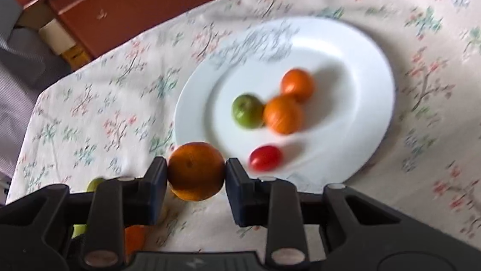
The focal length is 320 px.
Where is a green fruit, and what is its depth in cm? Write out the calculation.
Pixel: (247, 111)
Edge pixels: (246, 128), (248, 94)
Size in pixels = sqrt((248 - 246)^2 + (128 - 94)^2) = 34 px
True size: about 2.8 cm
Depth = focal length * true size / size in pixels = 320 * 2.8 / 34 = 26.4 cm
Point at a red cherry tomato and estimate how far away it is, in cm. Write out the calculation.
Pixel: (266, 158)
Edge pixels: (248, 158), (283, 158)
Size in pixels = 283 - 248 = 35 px
True size: about 2.7 cm
Depth = focal length * true size / size in pixels = 320 * 2.7 / 35 = 24.7 cm
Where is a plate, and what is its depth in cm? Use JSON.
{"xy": [360, 59], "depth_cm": 25.4}
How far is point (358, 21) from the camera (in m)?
0.286
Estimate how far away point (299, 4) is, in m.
0.354
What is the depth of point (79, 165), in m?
0.358
